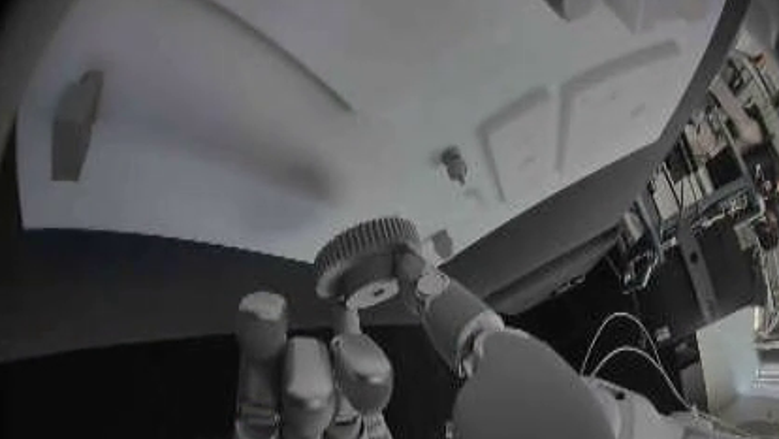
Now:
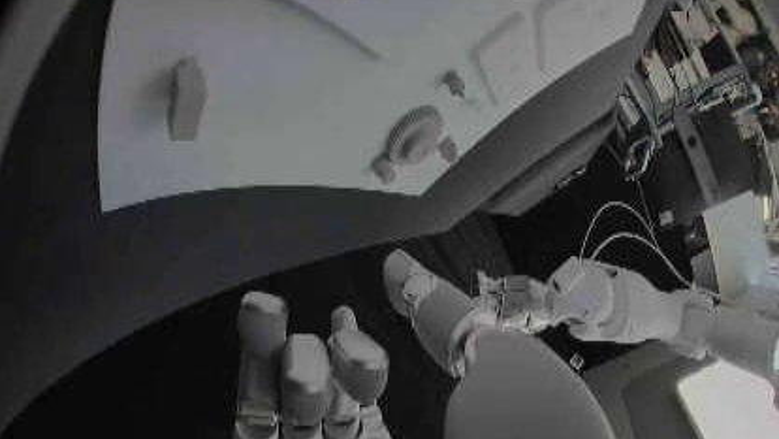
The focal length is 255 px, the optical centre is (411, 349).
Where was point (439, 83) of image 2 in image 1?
[436, 162]
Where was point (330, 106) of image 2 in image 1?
[290, 165]
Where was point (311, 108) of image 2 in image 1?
[265, 163]
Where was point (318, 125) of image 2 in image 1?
[277, 186]
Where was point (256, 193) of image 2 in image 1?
[206, 249]
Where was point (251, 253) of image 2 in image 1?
[206, 310]
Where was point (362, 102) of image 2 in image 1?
[334, 168]
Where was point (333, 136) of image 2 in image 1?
[298, 203]
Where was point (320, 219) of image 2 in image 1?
[290, 292]
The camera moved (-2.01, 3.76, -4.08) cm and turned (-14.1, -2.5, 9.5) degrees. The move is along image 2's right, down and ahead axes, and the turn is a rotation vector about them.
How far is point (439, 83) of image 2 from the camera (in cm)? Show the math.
In image 1: (436, 162)
Lens distortion: too large to triangulate
Depth ≈ 17.1 cm
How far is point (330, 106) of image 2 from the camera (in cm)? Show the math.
In image 1: (290, 165)
Lens distortion: too large to triangulate
Depth ≈ 13.7 cm
